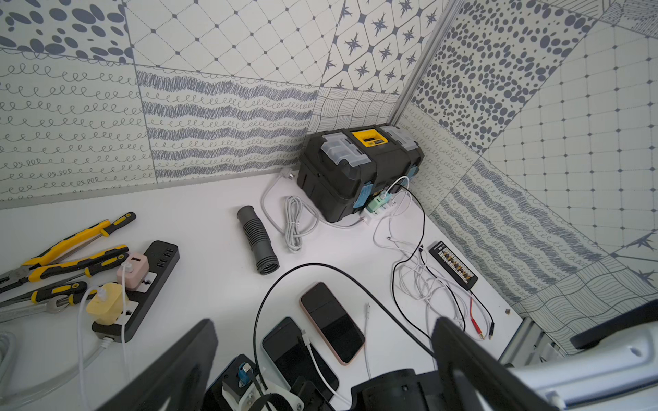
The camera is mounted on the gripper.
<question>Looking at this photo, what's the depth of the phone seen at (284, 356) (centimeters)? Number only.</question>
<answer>41.1</answer>
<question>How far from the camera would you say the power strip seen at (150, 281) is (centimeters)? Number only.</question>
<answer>40.4</answer>
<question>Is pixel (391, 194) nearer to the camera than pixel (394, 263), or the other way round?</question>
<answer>pixel (394, 263)</answer>
